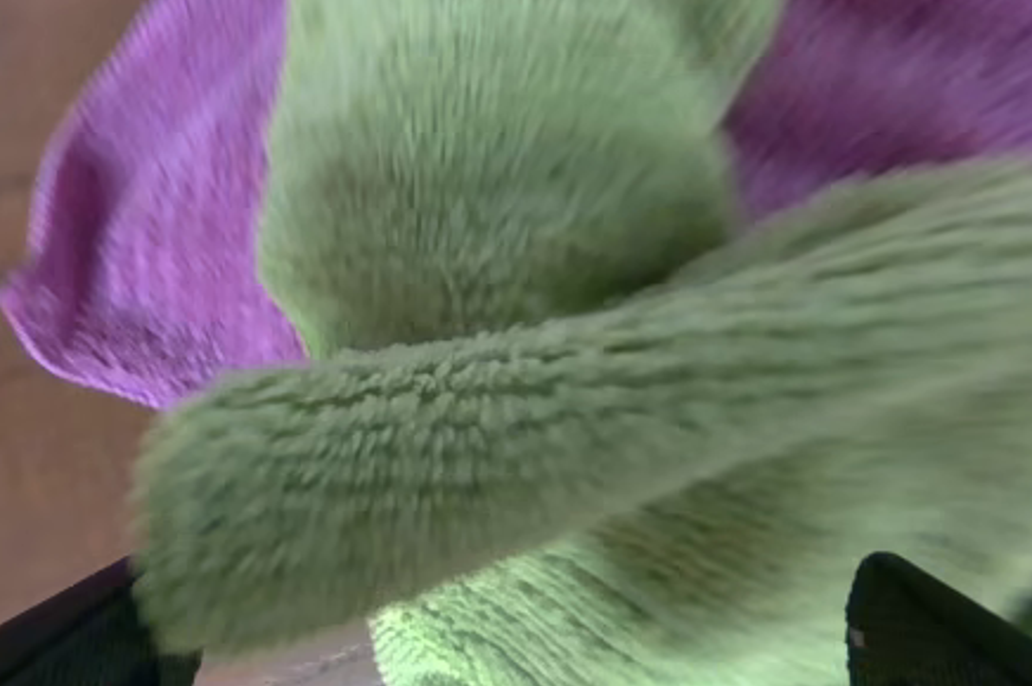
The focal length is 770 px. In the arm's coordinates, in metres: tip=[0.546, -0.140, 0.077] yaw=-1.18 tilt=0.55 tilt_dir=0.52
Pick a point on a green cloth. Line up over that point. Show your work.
Green cloth: at (640, 405)
Where the gripper would land: (532, 572)
Offset right in the picture ≈ 0.013 m
Offset up in the picture ≈ 0.025 m
Picture right, in the arm's axes = (cos(yaw), sin(yaw)) = (cos(-1.18), sin(-1.18)) = (0.381, -0.925)
Picture up, in the arm's axes = (-sin(yaw), cos(yaw)) = (0.925, 0.381)
Move = offset right × picture right + offset up × picture up = 0.013 × (0.381, -0.925) + 0.025 × (0.925, 0.381) = (0.028, -0.002) m
Target = tip + move = (0.546, -0.140) + (0.028, -0.002) = (0.574, -0.142) m
Distance to move = √(0.028² + (-0.002)²) = 0.028 m
Lined up before the move (within 0.02 m)? 0.028 ≥ 0.02, so no
